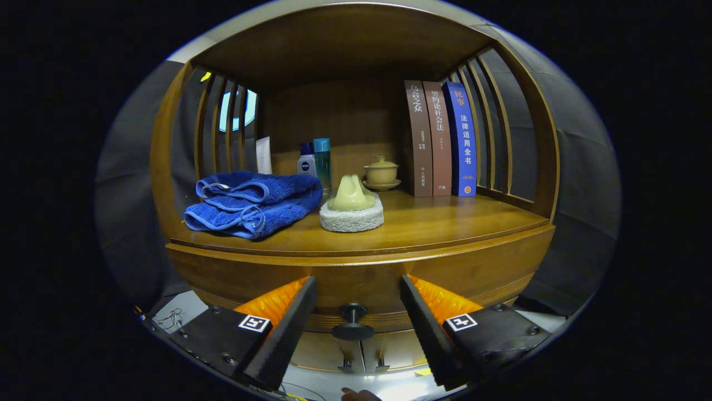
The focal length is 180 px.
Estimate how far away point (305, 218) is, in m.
0.240
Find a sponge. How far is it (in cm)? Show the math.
Location: (340, 220)
Opposite edges: (320, 221), (383, 209)
Apparent size = √((383 − 320)² + (221 − 209)²) = 64 px
True size ≈ 6.9 cm
Depth = focal length × true size ÷ apparent size = 180 × 6.9 ÷ 64 = 19.4 cm
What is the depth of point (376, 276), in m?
0.134
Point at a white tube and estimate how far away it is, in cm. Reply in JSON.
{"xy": [263, 142], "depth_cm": 37.1}
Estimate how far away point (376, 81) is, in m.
0.391
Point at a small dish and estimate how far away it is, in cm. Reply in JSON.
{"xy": [379, 187], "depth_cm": 38.8}
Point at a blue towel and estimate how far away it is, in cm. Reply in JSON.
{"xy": [256, 204], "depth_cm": 19.5}
